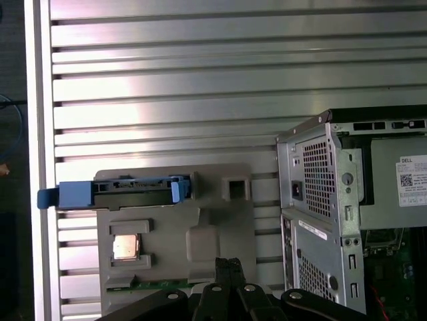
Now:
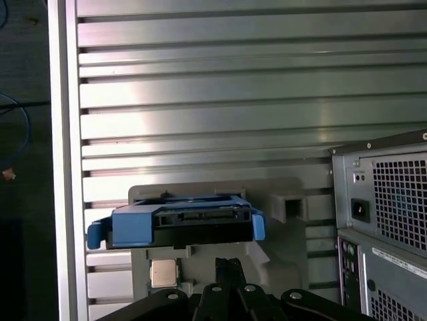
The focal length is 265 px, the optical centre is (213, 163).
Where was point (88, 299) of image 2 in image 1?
[60, 270]
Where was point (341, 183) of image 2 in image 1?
[285, 168]
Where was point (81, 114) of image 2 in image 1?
[54, 106]
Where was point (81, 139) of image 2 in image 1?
[54, 129]
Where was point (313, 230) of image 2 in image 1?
[262, 210]
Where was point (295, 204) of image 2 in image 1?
[241, 186]
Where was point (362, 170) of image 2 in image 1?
[298, 155]
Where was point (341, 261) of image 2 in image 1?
[284, 236]
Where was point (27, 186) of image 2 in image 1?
[20, 181]
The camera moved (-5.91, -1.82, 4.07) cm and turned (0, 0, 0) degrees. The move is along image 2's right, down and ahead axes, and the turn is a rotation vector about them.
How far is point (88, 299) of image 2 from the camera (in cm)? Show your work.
Match in image 1: (60, 270)
Lens distortion: small
Corrected for the turn = (60, 270) rotated by (0, 0, 0) degrees = (60, 270)
Disparity in y = 270 - 299 = -29 px
Pixels from centre = 270 - 163 = 107 px
Depth = (focal length * move down - pixels from centre * move ahead) / disparity = (265 * (-1.82) - 107 * 4.07) / (-29) = (-482.3 - 435.49) / (-29) = -917.79 / (-29) = 31.6 cm
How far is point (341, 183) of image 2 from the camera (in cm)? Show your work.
Match in image 1: (285, 168)
Lens distortion: small
Corrected for the turn = (285, 168) rotated by (0, 0, 0) degrees = (285, 168)
Disparity in x = 285 - 341 = -56 px
Pixels from centre = 285 - 213 = 72 px
Depth = (focal length * move right - pixels from centre * move ahead) / disparity = (265 * (-5.91) - 72 * 4.07) / (-56) = (-1566.15 - 293.04) / (-56) = -1859.19 / (-56) = 33.2 cm
